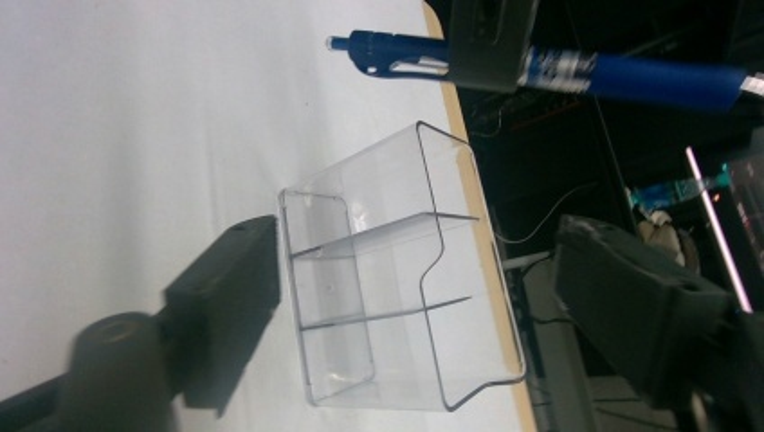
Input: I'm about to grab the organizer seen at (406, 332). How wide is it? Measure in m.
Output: about 0.114 m
